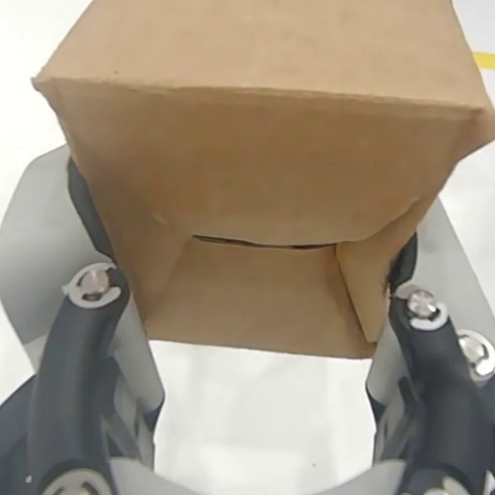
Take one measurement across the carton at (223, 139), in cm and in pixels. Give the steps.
True size: about 7.2 cm
Edges: (60, 125), (460, 161)
Size in the image = sqrt((460 - 60)^2 + (161 - 125)^2) = 402 px
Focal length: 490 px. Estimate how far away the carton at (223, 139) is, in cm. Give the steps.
Depth = focal length * true size / size in the image = 490 * 7.2 / 402 = 8.8 cm
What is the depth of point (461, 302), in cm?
9.5
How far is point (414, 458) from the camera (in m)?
0.068
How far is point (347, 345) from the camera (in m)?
0.125
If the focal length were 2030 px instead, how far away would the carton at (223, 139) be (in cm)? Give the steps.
Depth = focal length * true size / size in the image = 2030 * 7.2 / 402 = 36.4 cm
